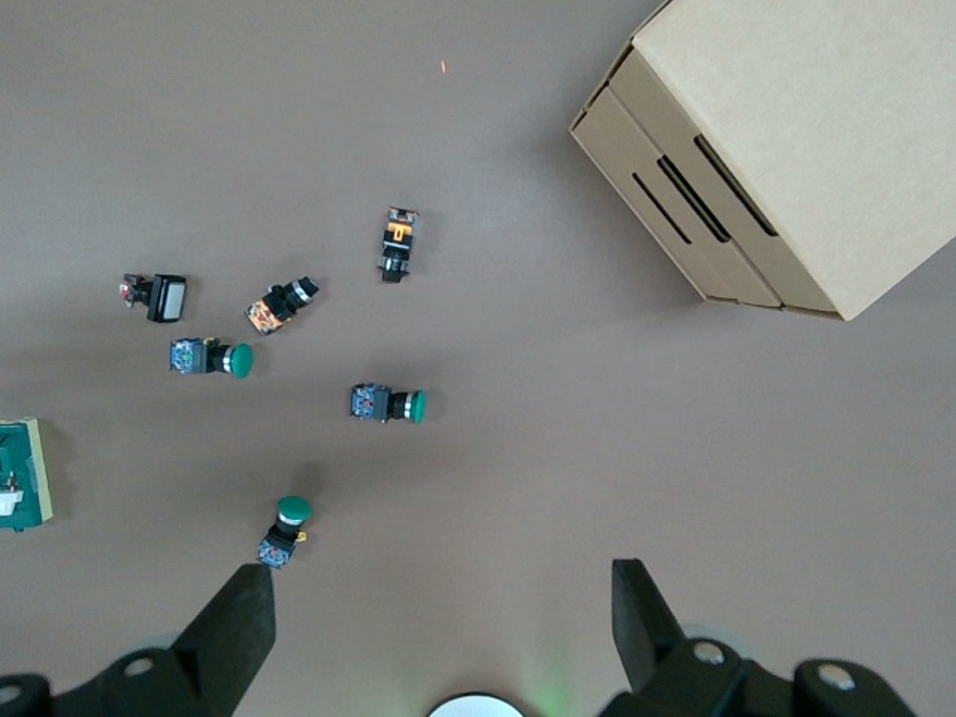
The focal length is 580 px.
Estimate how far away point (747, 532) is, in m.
0.696
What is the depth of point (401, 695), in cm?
72.3
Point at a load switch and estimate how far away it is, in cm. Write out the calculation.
Location: (21, 475)
Opposite edges: (26, 418), (26, 529)
Apparent size = 529 − 418 = 111 px
Real size ≈ 12.5 cm
Depth = focal length × real size ÷ apparent size = 580 × 12.5 ÷ 111 = 65.3 cm
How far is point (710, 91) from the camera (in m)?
0.373
